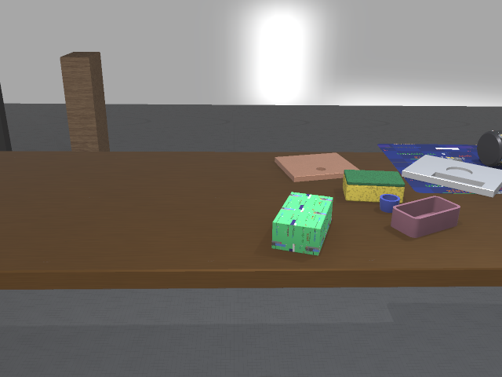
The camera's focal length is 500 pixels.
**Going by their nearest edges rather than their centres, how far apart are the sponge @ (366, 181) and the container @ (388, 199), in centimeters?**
1.1 cm

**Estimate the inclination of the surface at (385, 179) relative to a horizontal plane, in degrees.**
1°

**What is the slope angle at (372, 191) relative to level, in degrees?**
89°

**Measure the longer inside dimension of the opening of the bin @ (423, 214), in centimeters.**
9.2 cm

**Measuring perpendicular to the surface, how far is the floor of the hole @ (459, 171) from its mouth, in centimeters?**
0.5 cm

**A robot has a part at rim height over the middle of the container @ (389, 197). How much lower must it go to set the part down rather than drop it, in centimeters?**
1.9 cm

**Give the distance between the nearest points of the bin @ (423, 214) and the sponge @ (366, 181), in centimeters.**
5.2 cm

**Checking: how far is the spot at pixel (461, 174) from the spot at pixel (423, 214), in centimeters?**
22.4 cm

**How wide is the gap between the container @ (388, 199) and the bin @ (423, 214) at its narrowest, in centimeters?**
2.8 cm

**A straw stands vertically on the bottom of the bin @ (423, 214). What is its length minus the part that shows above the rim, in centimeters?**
2.7 cm

